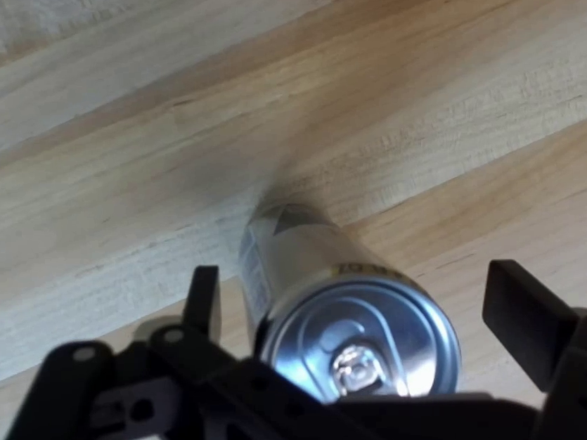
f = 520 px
What's the spatial distance between the can at (365, 329) and the point at (420, 377)? A rough figure will do.
=> 2 centimetres
If I drew a straight line from the point at (284, 83) to the point at (432, 303), how long would it be? A rough figure will do.
=> 15 centimetres
Please tell me the depth of the can at (365, 329) as seen from the camera. A rough figure will do.
=> 13 centimetres
What's the camera's distance to the point at (35, 76)? A rough figure will do.
=> 23 centimetres
Measure the point at (562, 250) to the point at (35, 76), straight line. A rough figure will do.
=> 28 centimetres
What is the distance between the camera and the point at (284, 83)? A rough figure will do.
=> 25 centimetres
